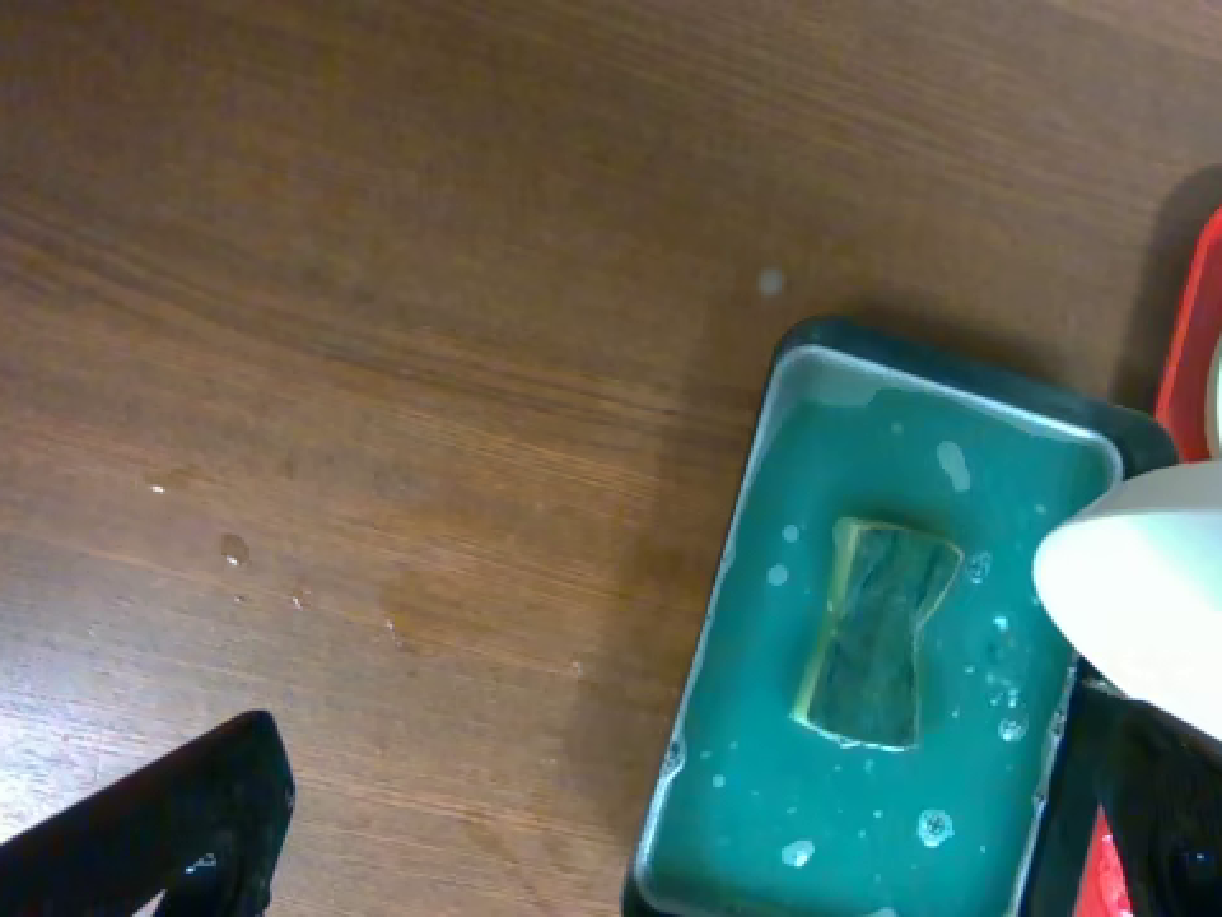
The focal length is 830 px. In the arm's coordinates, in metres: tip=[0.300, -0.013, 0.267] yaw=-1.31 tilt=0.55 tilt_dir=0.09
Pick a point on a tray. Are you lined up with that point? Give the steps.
Tray: at (777, 824)
Spot straight below the gripper: (632, 585)
Error right in the picture ≈ 0.065 m
Error up in the picture ≈ -0.104 m
Picture right, in the arm's axes = (cos(yaw), sin(yaw)) = (cos(-1.31), sin(-1.31)) = (0.258, -0.966)
Picture up, in the arm's axes = (-sin(yaw), cos(yaw)) = (0.966, 0.258)
Move = error right × picture right + error up × picture up = 0.065 × (0.258, -0.966) + (-0.104) × (0.966, 0.258) = (-0.084, -0.090) m
New position = tip + move = (0.300, -0.013) + (-0.084, -0.090) = (0.216, -0.103) m
Distance to move = √((-0.084)² + (-0.090)²) = 0.123 m
Lined up (within 0.02 m)? 0.123 ≥ 0.02, so no
